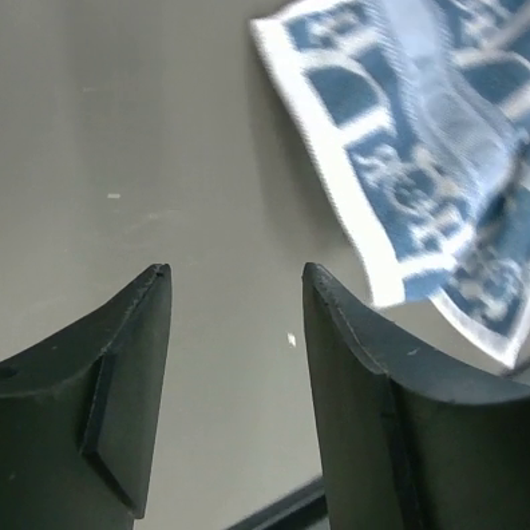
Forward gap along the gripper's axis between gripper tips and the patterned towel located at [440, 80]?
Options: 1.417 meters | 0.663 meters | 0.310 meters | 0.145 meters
0.145 meters
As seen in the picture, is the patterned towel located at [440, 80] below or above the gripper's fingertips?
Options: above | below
above
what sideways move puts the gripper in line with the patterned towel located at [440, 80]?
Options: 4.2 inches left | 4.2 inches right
4.2 inches right
